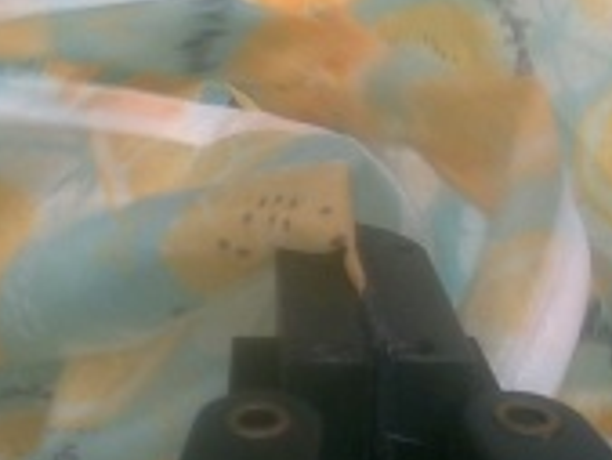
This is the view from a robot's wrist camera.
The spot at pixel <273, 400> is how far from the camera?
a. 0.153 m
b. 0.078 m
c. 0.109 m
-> b. 0.078 m
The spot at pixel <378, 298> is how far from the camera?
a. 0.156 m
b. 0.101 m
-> b. 0.101 m
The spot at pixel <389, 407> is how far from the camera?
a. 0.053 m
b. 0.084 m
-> b. 0.084 m
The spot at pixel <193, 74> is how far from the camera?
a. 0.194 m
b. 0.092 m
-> a. 0.194 m
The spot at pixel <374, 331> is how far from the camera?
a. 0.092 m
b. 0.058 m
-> a. 0.092 m
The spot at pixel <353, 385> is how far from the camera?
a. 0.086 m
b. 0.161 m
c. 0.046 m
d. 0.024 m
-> a. 0.086 m
